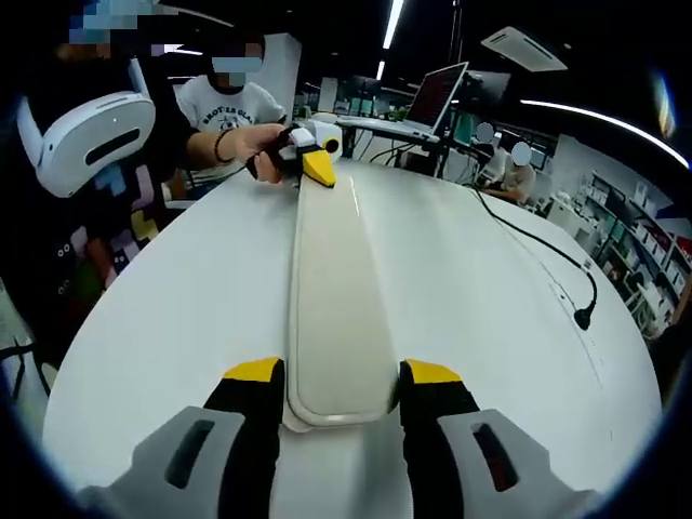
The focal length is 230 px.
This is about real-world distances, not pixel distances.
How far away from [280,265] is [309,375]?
0.126 metres

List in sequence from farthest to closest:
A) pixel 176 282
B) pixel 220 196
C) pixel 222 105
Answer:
pixel 222 105 > pixel 220 196 > pixel 176 282

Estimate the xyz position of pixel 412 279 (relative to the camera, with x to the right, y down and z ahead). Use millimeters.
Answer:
(69, 20, 220)

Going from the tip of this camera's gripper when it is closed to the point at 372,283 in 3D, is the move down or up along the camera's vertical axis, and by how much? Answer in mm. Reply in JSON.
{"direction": "up", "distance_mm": 39}

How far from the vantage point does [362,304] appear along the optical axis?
0.140 meters

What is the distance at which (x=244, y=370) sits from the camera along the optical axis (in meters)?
0.089

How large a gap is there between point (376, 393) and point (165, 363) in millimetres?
137

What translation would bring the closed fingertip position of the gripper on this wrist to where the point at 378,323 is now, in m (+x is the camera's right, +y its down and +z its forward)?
(0.010, -0.017, 0.004)

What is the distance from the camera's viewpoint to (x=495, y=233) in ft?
1.205

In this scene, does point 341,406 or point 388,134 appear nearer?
point 341,406

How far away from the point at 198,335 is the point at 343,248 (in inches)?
5.11

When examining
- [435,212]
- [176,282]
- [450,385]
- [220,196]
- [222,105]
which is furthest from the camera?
[222,105]

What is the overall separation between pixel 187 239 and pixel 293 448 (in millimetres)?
233

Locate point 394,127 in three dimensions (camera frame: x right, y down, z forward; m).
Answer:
(0.136, -0.351, 0.524)

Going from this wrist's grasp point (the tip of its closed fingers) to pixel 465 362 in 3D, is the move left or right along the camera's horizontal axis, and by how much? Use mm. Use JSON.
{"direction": "right", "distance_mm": 85}

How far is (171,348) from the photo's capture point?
11.8 cm

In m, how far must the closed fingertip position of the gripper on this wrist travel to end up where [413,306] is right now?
0.081

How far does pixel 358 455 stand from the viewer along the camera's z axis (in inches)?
3.59

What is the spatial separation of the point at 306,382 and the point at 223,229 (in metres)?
0.211

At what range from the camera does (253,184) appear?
362 mm

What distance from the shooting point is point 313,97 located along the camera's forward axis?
4.314 meters

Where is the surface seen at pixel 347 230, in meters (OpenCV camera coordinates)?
(0.004, -0.024, 0.196)

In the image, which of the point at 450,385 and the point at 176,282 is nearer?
the point at 450,385

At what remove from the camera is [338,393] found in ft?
0.312

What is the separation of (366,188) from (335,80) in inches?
212.11

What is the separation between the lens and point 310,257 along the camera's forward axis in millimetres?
166

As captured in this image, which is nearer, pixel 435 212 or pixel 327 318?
pixel 327 318
